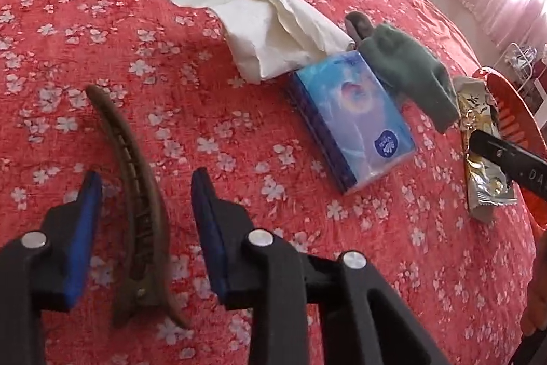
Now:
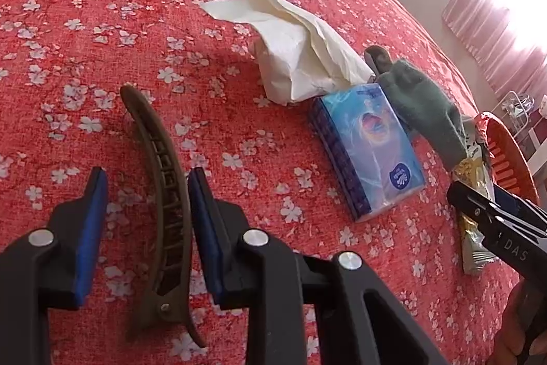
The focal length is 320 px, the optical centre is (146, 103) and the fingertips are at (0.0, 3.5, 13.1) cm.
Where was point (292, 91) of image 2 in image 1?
[262, 69]
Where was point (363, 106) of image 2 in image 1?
[342, 76]
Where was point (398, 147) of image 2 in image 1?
[383, 113]
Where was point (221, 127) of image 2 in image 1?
[195, 113]
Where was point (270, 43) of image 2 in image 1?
[230, 25]
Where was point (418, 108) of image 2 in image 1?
[403, 71]
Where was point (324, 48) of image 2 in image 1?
[293, 22]
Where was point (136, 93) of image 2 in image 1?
[100, 92]
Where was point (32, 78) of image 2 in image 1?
[10, 87]
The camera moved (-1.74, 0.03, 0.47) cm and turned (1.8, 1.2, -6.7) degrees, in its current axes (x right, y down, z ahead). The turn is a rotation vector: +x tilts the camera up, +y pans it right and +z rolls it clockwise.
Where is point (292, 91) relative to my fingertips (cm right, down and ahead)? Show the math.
Match in image 1: (262, 69)
Lens distortion: too large to triangulate
Estimated depth ≈ 14.8 cm
Right of the camera ≈ 7.3 cm
Down from the camera ≈ -0.6 cm
Offset = (right, down, depth) - fingertips = (7.3, -0.6, 14.8) - (0.0, 3.5, 13.1) = (7.3, -4.1, 1.7) cm
Between the fingers? no
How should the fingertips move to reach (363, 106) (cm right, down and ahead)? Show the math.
Match in image 1: (342, 76)
Lens distortion: too large to triangulate
Estimated depth ≈ 15.5 cm
Right of the camera ≈ 12.6 cm
Down from the camera ≈ 0.2 cm
Offset = (right, down, depth) - fingertips = (12.6, 0.2, 15.5) - (0.0, 3.5, 13.1) = (12.6, -3.3, 2.4) cm
Between the fingers? no
